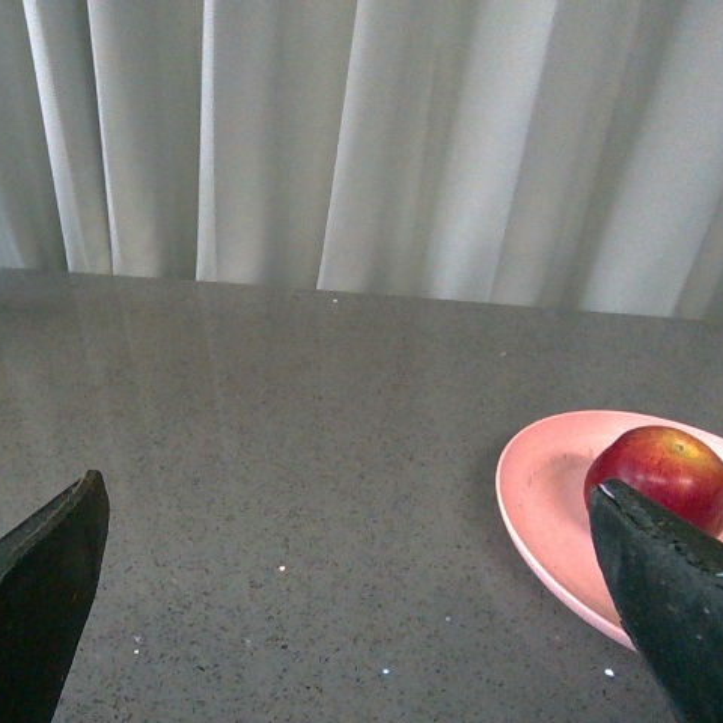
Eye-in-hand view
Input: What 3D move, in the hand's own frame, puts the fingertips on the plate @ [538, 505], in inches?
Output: 6.7 in to the right, 9.0 in down and 9.7 in forward
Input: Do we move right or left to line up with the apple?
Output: Right
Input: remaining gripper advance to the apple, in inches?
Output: Around 8.3 in
